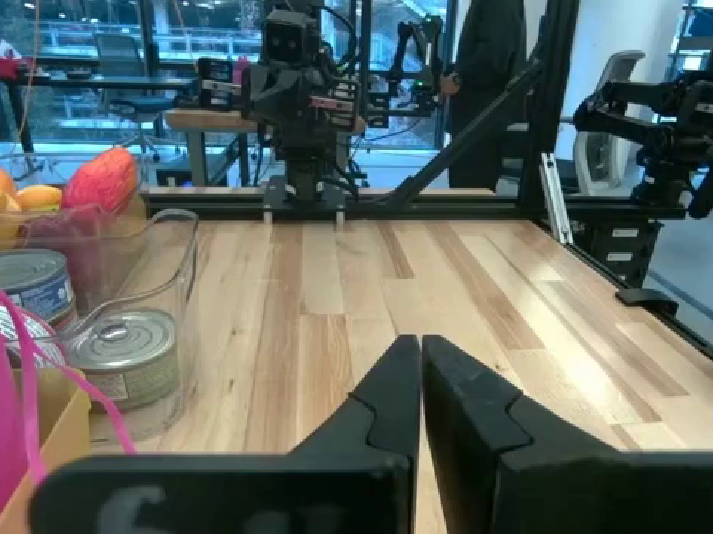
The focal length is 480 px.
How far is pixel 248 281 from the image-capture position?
537 millimetres

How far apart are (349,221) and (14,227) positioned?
0.426 meters

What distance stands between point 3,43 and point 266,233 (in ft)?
15.240

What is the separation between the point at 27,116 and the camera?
13.610 ft

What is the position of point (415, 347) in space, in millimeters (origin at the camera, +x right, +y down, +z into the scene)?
(12, 16, 97)

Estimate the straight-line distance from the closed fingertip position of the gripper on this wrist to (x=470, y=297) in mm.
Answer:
418

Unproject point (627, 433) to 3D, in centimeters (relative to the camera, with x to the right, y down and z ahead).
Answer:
(19.0, 11.7, 32.5)

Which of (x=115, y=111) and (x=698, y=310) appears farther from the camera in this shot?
(x=115, y=111)

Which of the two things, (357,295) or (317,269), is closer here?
(357,295)

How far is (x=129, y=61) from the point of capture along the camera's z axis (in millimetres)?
4277

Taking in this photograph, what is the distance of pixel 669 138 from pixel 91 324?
820 millimetres

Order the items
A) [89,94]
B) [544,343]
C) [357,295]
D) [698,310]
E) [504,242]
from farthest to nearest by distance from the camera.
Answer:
[89,94]
[698,310]
[504,242]
[357,295]
[544,343]

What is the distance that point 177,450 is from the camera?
0.309m

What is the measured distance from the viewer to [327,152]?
2.306ft

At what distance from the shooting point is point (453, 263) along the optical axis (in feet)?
1.963

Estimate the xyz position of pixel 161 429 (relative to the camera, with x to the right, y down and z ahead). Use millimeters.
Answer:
(-131, 109, 327)

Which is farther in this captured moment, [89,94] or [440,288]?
[89,94]

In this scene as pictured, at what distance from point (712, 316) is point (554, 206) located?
1.938 meters

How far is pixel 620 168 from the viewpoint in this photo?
2.203m

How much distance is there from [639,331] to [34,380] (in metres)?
0.480

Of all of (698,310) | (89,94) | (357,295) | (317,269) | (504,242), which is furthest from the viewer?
(89,94)

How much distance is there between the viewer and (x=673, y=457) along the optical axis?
0.034 meters

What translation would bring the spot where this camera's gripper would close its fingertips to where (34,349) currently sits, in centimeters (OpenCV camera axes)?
(-16.6, 1.8, 12.2)

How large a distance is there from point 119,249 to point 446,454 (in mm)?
510

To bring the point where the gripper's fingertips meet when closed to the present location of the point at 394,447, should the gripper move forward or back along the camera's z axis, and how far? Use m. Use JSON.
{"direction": "back", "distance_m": 0.050}

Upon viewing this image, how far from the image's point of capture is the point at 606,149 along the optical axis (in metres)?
2.166

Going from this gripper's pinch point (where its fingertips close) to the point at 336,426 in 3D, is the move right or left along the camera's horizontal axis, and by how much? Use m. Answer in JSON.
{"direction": "left", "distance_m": 0.018}
